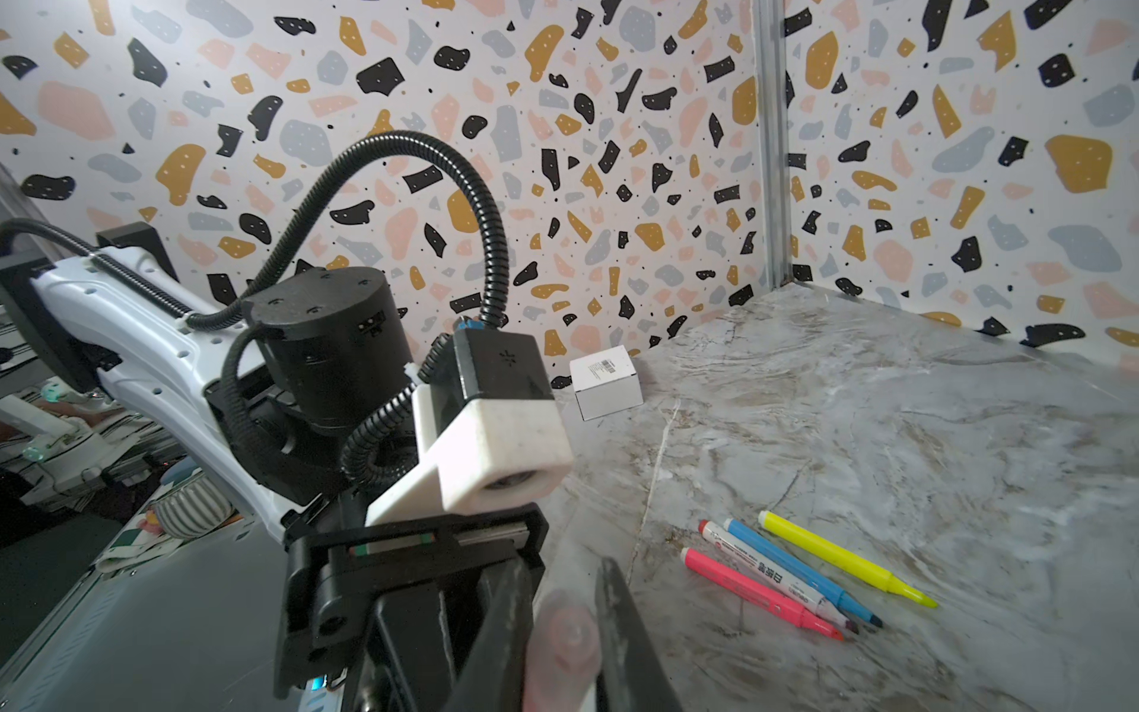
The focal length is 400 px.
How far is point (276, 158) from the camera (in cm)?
52.6
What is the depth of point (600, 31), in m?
0.585
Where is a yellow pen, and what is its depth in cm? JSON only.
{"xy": [773, 523], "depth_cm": 36.1}
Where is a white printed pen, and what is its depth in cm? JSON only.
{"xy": [777, 577], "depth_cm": 32.1}
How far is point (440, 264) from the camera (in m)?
0.628
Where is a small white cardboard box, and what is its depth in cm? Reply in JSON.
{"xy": [607, 384], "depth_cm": 56.1}
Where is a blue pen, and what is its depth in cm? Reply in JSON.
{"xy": [844, 601], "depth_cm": 29.6}
